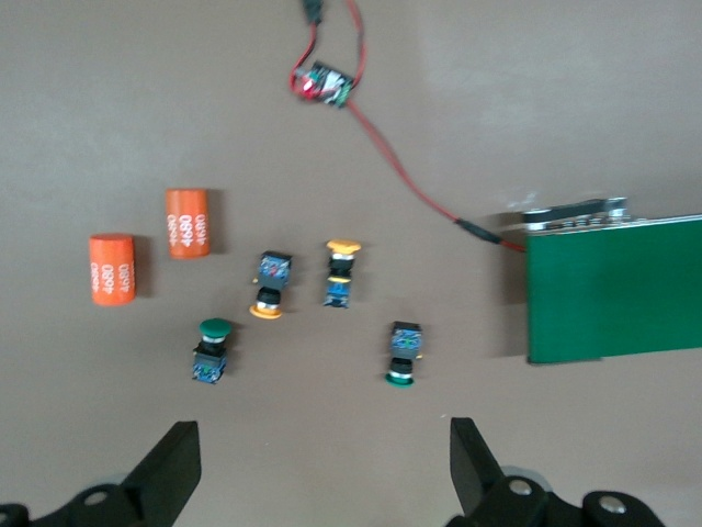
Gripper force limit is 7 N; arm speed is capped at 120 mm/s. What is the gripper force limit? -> 7 N
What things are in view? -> orange cylinders, capped buttons, wired electronics, green panel, gripper fingers
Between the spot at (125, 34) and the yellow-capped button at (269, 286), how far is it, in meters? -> about 0.324 m
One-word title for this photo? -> Electronics
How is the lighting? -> fairly even, with soft shadows
